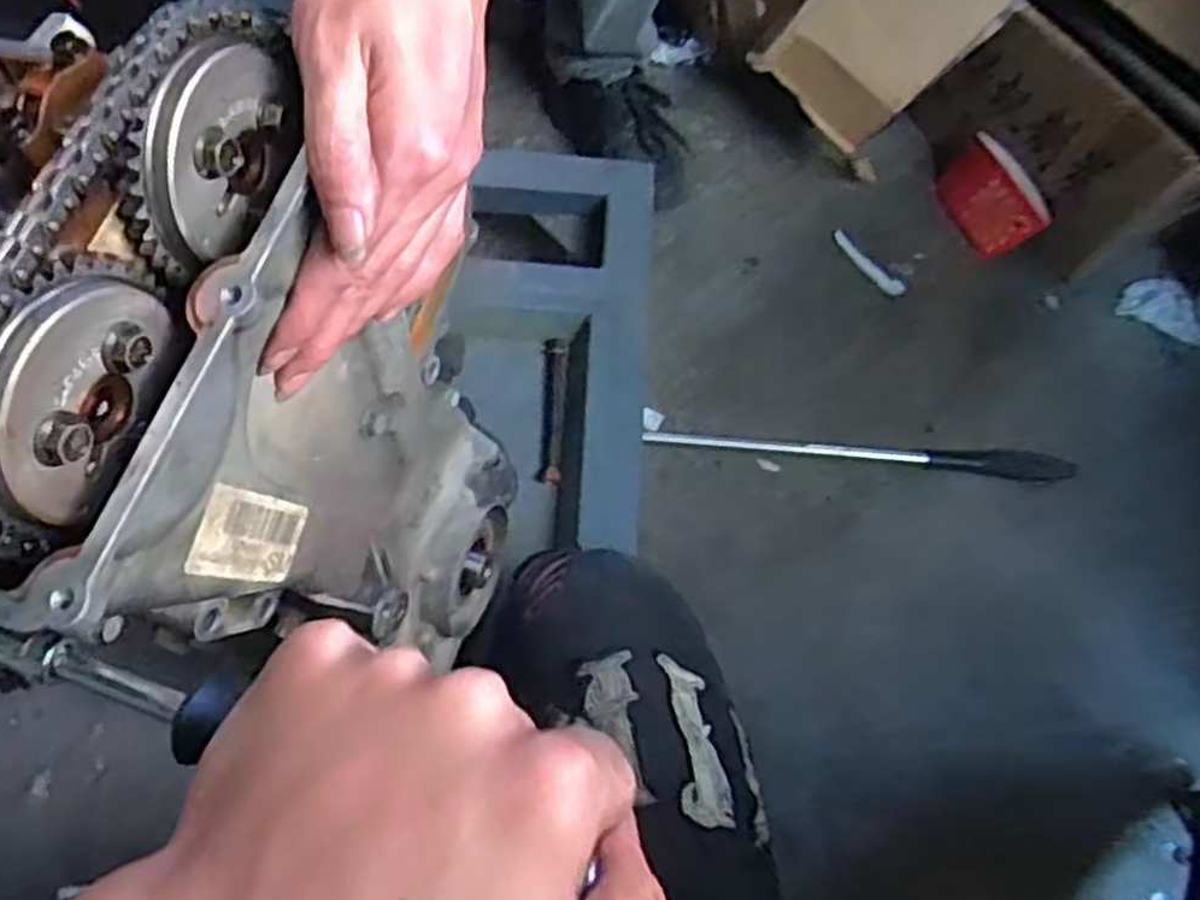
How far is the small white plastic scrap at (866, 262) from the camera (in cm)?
109.6
